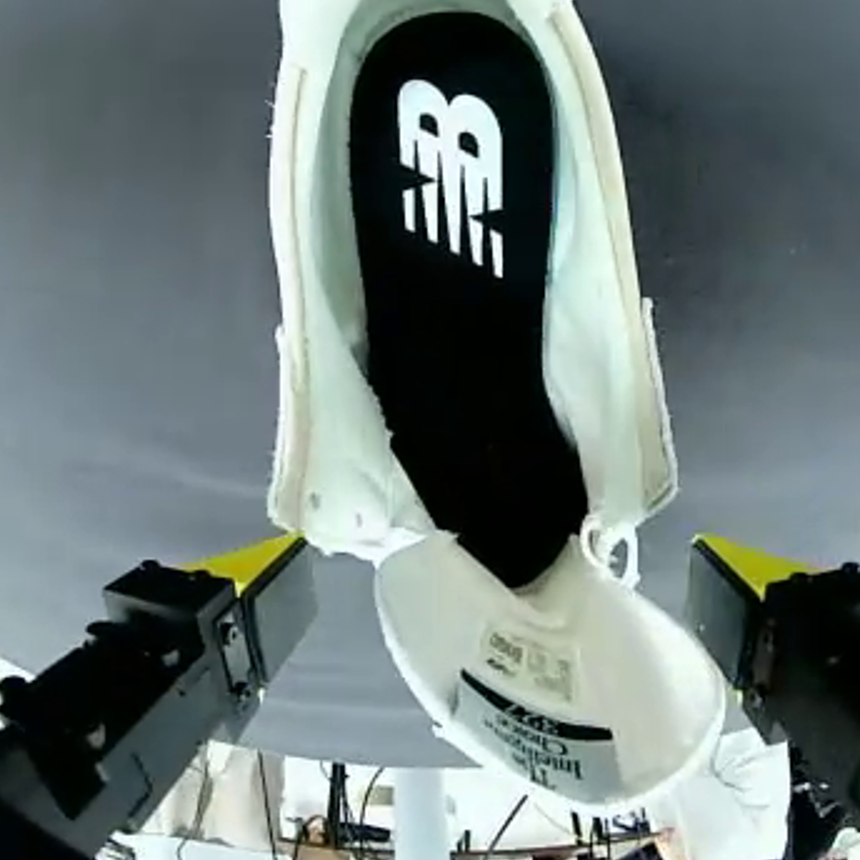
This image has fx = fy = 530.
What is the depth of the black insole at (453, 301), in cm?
16.8
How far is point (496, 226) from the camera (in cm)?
15.1
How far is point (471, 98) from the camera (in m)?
0.132
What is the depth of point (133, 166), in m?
0.162
